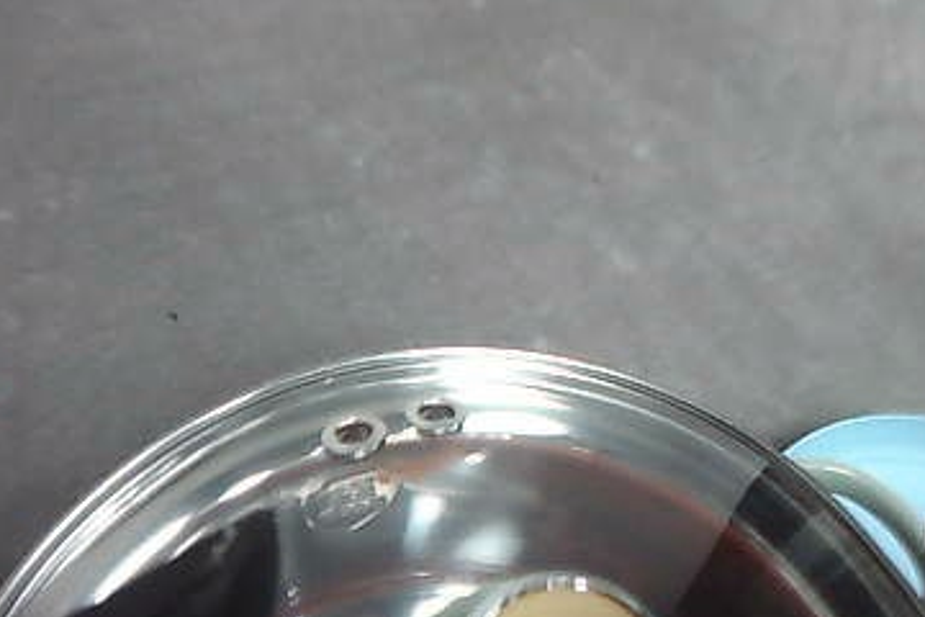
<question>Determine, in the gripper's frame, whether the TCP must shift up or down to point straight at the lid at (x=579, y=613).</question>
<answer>The gripper should go down.</answer>
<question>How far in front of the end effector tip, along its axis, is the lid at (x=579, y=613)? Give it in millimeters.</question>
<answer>The lid at (x=579, y=613): 81mm.</answer>
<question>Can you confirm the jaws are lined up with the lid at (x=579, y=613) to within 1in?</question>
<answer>no</answer>
